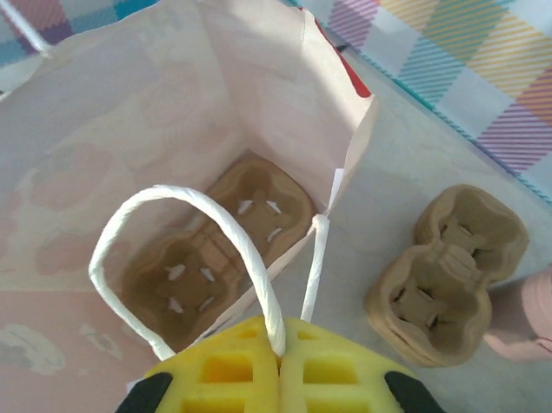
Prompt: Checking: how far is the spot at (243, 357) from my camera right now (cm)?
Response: 7.0 cm.

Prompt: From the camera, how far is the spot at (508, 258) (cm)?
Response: 37.4 cm.

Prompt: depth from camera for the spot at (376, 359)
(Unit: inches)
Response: 2.7 in.

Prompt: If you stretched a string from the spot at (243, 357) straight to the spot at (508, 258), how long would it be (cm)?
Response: 40.3 cm.

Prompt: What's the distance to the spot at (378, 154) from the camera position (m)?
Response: 0.522 m.

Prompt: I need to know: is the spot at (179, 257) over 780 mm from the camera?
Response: Nope.

